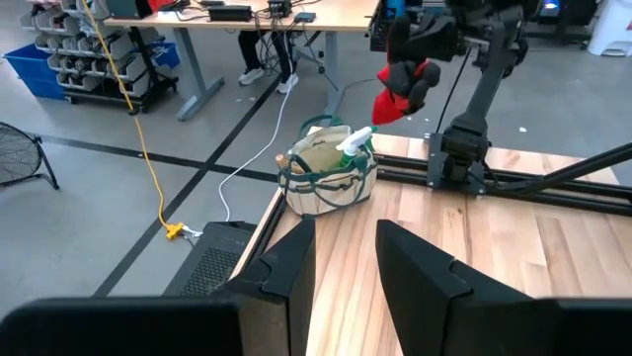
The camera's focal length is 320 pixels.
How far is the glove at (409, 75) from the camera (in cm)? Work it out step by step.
Real size ≈ 7.6 cm
Edges: (383, 68), (437, 84)
Size in pixels = √((437 − 383)² + (84 − 68)²) = 56 px
Distance = focal length × real size ÷ size in pixels = 320 × 7.6 ÷ 56 = 43.4 cm
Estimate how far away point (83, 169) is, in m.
2.24
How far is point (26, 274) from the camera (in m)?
1.64
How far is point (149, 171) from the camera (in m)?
2.19
